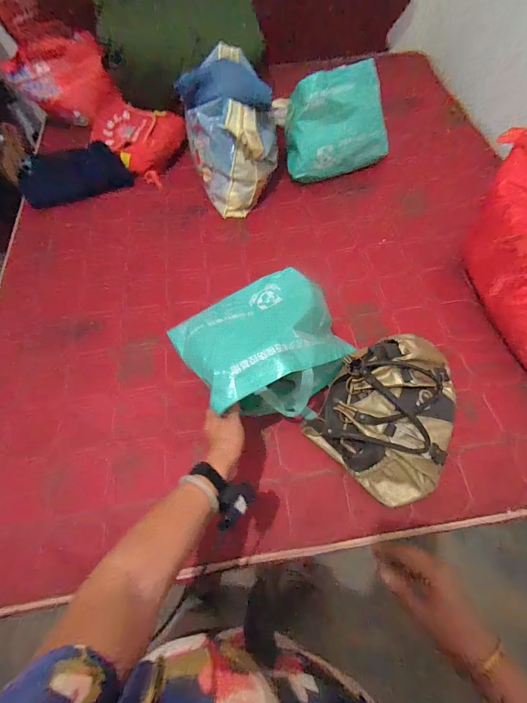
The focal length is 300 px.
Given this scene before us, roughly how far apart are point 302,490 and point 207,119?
1081 mm

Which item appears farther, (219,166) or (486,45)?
(486,45)

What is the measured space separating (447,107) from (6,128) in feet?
6.724

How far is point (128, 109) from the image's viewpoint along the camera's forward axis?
124.2cm

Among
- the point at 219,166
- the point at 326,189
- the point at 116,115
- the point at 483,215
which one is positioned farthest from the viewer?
the point at 116,115

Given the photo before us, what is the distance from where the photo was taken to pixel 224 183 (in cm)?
98.3

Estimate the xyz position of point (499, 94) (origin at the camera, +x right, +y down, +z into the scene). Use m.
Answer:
(1.125, -1.228, 1.432)

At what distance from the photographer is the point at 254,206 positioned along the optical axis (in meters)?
1.049

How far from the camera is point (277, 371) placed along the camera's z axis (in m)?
0.521

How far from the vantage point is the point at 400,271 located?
0.865 m

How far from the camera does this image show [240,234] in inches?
40.61

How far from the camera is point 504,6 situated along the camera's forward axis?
1.257m

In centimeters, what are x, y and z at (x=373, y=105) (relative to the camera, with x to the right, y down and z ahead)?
(35.1, -78.5, 95.8)

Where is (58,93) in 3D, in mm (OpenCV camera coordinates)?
(-833, -1051, 1222)

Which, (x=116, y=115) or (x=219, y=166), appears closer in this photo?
(x=219, y=166)

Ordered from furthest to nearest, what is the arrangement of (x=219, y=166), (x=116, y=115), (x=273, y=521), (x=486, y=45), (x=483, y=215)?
(x=486, y=45) → (x=116, y=115) → (x=219, y=166) → (x=483, y=215) → (x=273, y=521)

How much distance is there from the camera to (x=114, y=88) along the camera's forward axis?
1259mm

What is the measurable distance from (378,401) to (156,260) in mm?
795

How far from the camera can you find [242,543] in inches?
23.55

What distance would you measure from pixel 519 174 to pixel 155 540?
3.251ft

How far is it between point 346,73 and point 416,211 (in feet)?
1.516

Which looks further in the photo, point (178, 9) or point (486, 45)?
point (486, 45)

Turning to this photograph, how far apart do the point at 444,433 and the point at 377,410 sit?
0.446 ft
